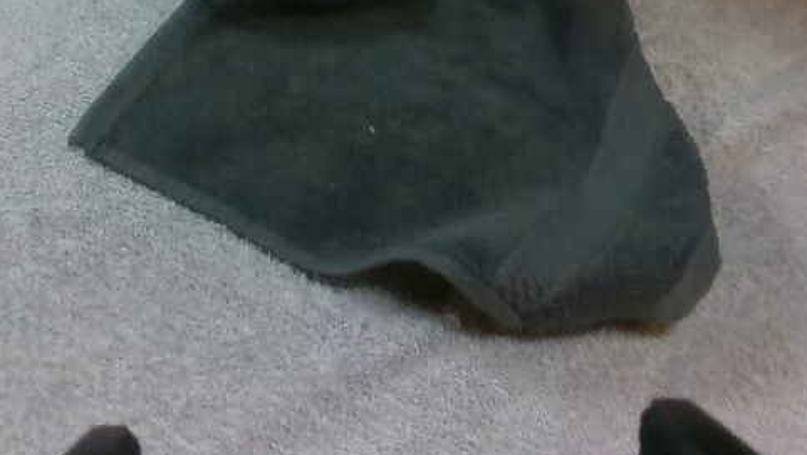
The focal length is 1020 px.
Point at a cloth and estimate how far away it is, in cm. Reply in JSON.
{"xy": [426, 91], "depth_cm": 45.0}
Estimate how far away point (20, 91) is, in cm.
41.5
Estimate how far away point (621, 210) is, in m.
0.399
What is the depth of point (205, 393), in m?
0.360
